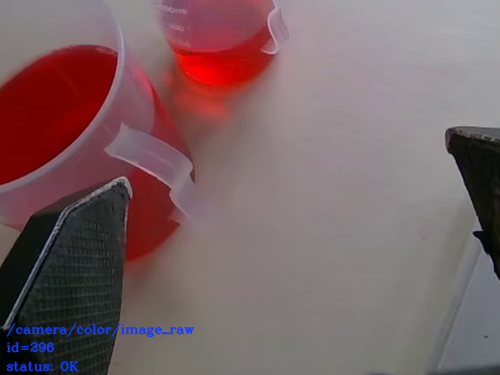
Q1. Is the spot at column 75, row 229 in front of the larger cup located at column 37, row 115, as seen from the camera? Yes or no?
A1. Yes.

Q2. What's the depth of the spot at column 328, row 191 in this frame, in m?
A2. 0.233 m.

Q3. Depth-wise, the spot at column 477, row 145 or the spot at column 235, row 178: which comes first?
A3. The spot at column 477, row 145.

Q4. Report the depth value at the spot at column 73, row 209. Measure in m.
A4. 0.081 m.

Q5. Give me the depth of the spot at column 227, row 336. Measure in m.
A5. 0.216 m.

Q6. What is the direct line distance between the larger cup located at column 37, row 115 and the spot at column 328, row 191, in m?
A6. 0.136 m.

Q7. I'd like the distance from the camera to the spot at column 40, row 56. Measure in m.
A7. 0.216 m.

